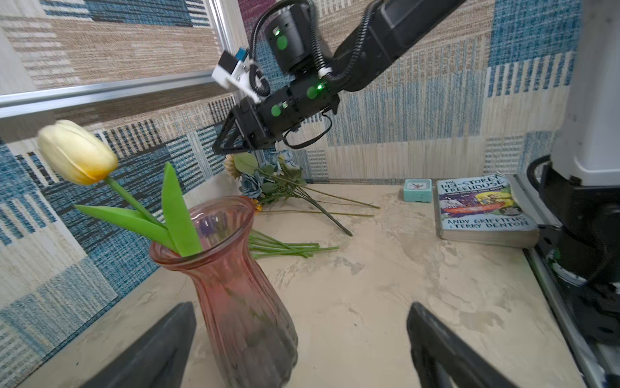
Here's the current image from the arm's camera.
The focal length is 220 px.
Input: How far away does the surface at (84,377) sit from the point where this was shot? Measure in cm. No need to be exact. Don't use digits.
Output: thirty-three centimetres
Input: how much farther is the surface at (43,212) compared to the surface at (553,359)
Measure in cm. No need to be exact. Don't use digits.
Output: twelve centimetres
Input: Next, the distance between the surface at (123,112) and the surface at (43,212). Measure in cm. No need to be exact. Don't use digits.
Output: twenty-four centimetres
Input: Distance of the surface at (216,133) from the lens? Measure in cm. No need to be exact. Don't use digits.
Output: seventy-one centimetres
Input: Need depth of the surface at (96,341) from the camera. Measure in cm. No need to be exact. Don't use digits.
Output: thirty-eight centimetres
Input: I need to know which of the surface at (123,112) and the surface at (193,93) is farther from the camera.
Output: the surface at (193,93)
